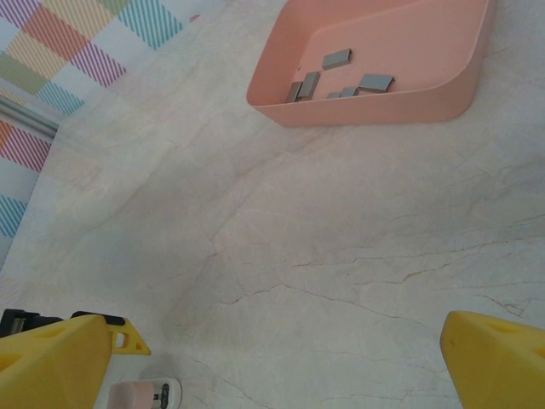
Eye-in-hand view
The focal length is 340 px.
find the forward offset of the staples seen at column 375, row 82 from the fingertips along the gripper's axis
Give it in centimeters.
21.6 centimeters

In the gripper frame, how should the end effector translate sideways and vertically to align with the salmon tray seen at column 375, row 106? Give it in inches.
right by 2.8 inches, up by 1.3 inches

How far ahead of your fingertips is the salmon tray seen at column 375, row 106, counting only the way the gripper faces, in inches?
6.6 inches

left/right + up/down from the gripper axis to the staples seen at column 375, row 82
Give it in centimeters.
right by 8.4 centimeters, up by 4.3 centimeters

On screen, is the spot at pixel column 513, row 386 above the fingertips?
no

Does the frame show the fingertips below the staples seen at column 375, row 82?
yes

